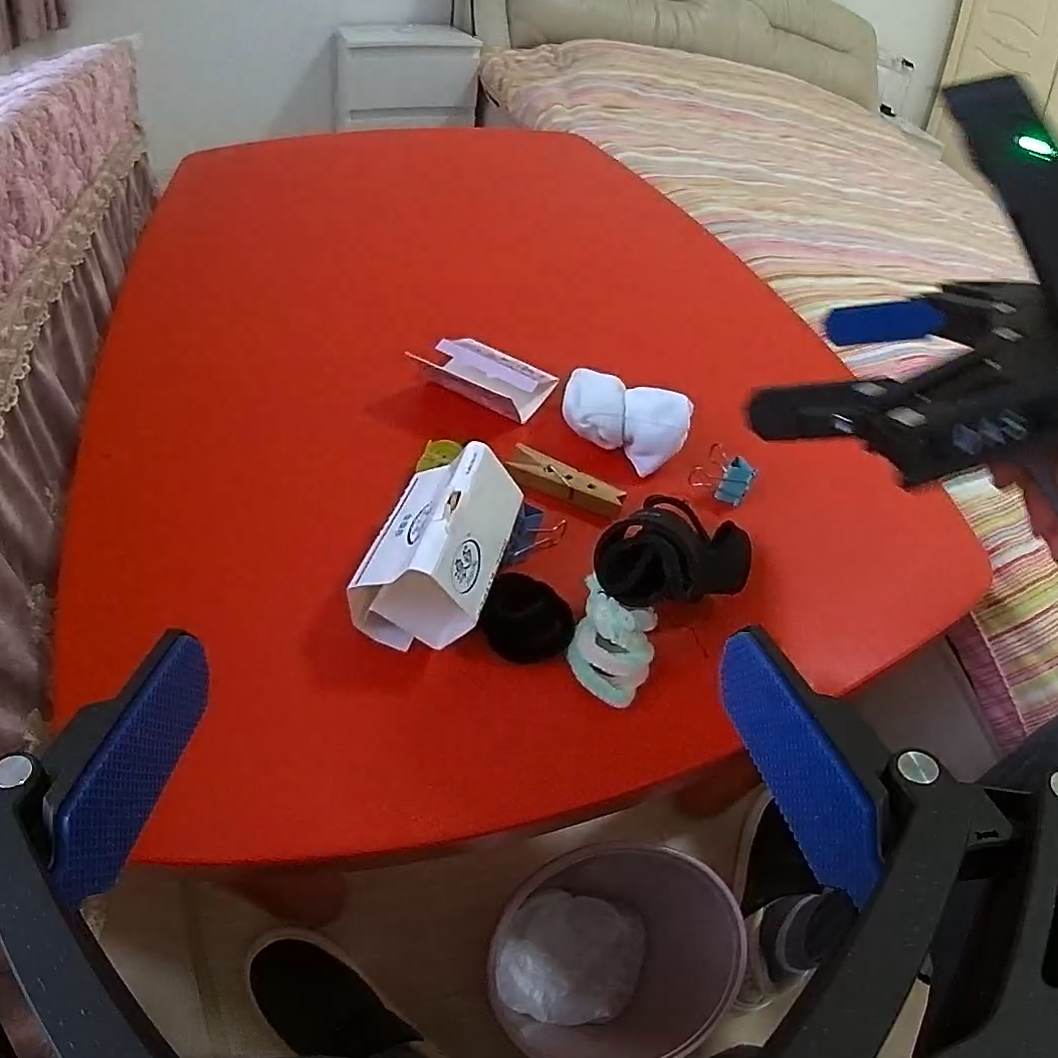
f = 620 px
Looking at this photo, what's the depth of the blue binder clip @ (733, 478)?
It's 29.8 centimetres away.

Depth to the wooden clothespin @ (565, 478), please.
Roughly 29.7 centimetres from the viewpoint.

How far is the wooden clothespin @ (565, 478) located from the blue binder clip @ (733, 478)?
Straight line: 9.0 centimetres.

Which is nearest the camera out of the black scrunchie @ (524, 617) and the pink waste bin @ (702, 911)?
It's the black scrunchie.

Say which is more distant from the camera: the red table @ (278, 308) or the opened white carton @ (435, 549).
It's the red table.

